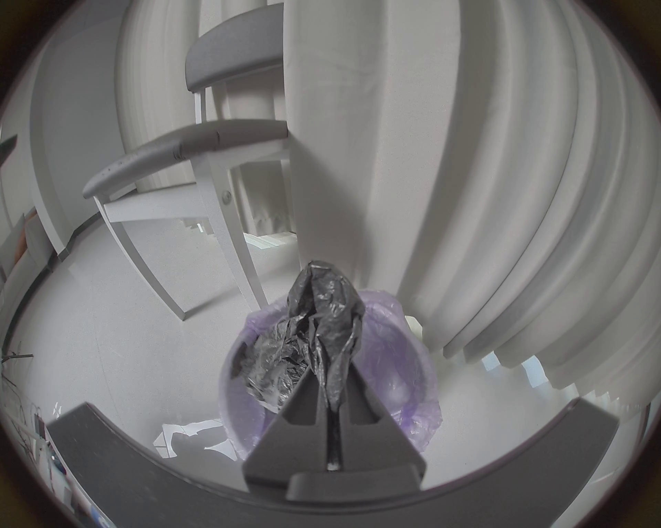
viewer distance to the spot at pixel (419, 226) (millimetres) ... 222
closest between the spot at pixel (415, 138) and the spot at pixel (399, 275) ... spot at pixel (415, 138)
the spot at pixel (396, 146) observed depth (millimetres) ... 218
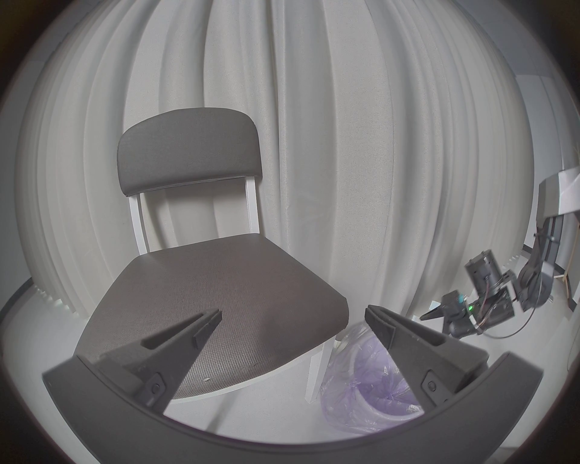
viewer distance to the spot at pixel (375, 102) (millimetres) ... 259
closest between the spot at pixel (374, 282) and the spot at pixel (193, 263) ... spot at pixel (193, 263)
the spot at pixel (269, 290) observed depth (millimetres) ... 205
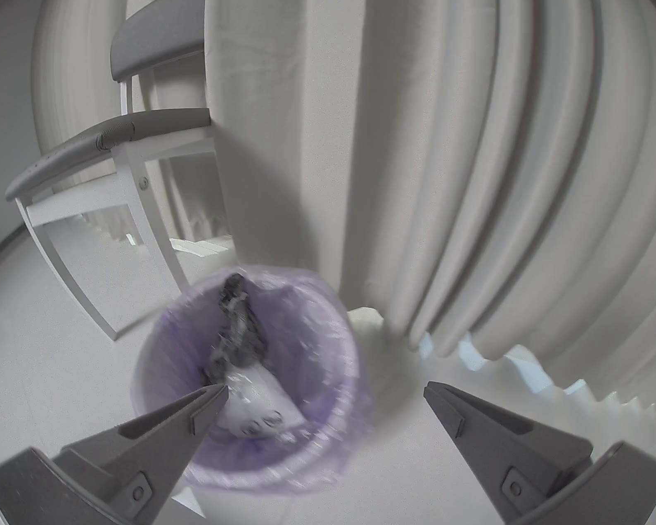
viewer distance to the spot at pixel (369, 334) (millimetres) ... 494
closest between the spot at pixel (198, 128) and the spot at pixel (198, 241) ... spot at pixel (198, 128)
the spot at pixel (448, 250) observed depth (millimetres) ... 246
